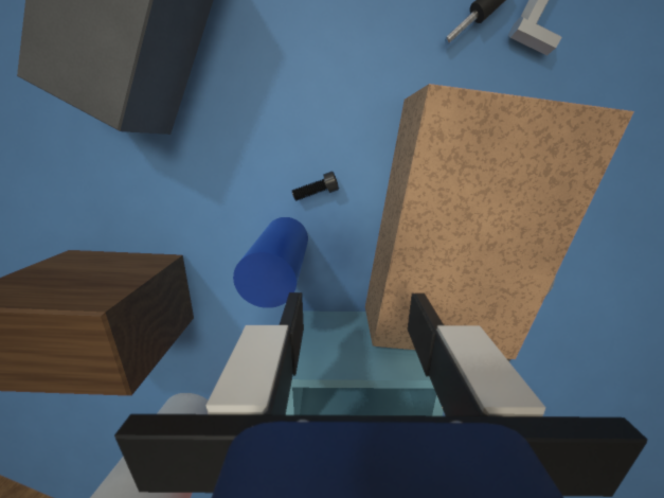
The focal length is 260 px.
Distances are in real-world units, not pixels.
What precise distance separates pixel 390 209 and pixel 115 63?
0.146m

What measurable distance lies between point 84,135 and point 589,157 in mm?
277

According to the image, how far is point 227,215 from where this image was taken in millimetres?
180

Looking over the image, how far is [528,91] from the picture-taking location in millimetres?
151

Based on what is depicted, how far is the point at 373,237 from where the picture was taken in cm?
18.5

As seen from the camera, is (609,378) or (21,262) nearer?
(21,262)

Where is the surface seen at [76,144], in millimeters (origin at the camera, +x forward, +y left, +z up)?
(164, 159, 65)

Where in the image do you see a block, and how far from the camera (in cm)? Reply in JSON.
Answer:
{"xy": [88, 321], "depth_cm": 12.6}

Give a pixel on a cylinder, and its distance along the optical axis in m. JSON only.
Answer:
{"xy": [272, 264], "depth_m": 0.124}

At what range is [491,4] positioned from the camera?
129 mm

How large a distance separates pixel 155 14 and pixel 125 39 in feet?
0.053

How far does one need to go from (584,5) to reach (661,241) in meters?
0.165

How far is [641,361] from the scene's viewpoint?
0.226 meters

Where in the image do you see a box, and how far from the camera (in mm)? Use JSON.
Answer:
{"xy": [484, 208], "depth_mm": 132}

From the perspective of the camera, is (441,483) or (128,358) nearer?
(441,483)

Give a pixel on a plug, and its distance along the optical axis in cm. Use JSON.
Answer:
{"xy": [478, 13], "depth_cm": 13.3}

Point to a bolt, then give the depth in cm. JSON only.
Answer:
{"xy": [317, 187], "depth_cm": 16.4}

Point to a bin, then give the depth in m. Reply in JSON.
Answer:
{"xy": [356, 365], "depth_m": 0.158}

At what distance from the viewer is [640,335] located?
0.707ft

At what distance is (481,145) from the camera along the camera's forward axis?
12.1 cm

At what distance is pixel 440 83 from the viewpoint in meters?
0.150

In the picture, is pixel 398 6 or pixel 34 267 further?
pixel 34 267

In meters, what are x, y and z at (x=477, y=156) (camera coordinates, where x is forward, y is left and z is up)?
(0.123, -0.068, 0.043)
